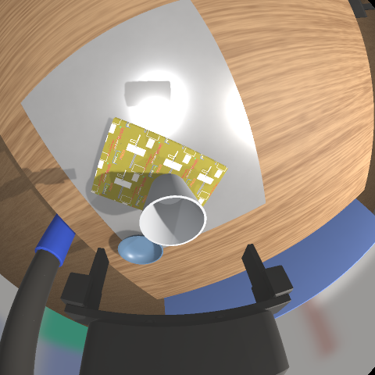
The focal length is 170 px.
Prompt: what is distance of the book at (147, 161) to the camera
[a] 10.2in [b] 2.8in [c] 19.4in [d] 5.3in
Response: a

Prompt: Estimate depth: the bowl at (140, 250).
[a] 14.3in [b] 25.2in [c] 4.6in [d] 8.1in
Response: a

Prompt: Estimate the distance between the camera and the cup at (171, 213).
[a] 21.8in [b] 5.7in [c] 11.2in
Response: c

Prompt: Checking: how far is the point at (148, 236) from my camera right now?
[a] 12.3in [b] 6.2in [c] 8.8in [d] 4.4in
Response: c

